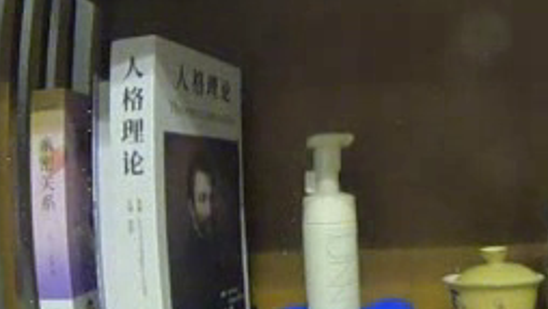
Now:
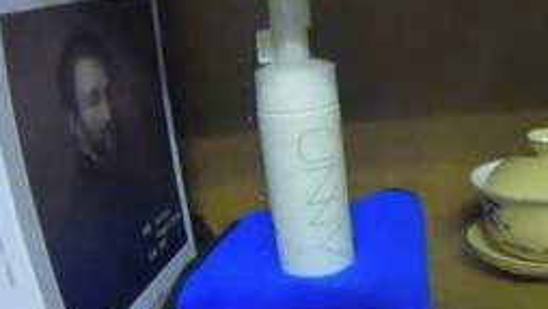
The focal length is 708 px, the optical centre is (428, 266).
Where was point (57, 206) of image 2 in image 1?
[177, 256]
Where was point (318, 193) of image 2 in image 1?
[338, 279]
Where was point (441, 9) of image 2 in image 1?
[431, 168]
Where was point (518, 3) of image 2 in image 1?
[485, 164]
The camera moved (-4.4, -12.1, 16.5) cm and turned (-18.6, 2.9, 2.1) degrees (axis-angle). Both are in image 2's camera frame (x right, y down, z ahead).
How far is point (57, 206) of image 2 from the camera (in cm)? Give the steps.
Same point in image 1: (177, 256)
Lens distortion: too large to triangulate
Depth ≈ 26.5 cm
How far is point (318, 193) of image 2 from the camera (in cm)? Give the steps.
Same point in image 1: (338, 279)
Lens distortion: too large to triangulate
Depth ≈ 36.0 cm
